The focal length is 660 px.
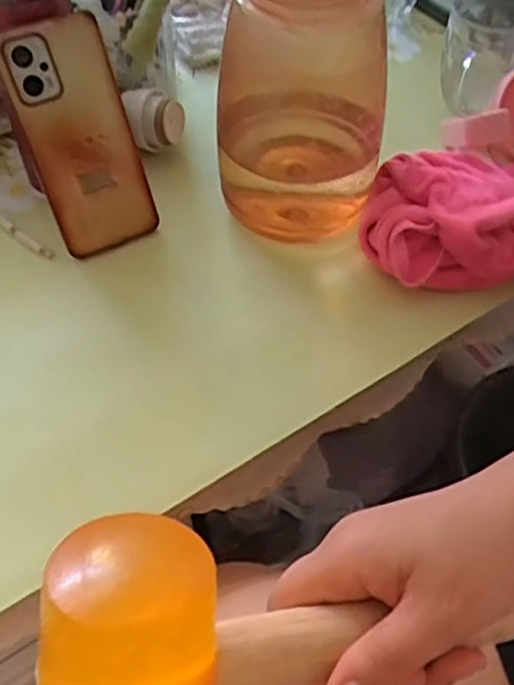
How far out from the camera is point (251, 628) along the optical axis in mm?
260

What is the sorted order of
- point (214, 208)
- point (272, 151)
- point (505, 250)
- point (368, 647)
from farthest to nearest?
point (214, 208)
point (272, 151)
point (505, 250)
point (368, 647)

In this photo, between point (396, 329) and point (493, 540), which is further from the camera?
point (396, 329)

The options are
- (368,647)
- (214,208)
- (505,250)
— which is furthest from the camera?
(214,208)

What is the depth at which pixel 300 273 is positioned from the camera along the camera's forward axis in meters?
0.52

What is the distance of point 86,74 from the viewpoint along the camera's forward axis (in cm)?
46.5

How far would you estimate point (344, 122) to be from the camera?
20.96 inches

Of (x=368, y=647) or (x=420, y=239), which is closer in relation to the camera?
(x=368, y=647)

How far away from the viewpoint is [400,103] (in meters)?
0.72

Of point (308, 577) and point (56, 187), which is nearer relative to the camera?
point (308, 577)

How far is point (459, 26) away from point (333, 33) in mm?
226

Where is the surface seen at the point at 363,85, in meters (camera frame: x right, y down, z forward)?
(0.079, -0.190, 0.479)

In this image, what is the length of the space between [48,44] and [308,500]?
0.44 meters

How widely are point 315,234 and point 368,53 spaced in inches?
5.63

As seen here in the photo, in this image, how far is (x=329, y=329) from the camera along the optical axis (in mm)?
495

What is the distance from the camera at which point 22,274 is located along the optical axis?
1.653 feet

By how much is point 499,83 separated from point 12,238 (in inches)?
18.50

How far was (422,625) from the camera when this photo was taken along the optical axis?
253 millimetres

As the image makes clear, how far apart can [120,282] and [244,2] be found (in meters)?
0.22

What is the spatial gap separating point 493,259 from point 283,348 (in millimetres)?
164

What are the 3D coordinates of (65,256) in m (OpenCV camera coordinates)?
(-0.150, -0.068, 0.517)

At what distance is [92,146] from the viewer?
0.49 m

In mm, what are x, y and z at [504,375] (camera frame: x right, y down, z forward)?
(273, 36, 716)
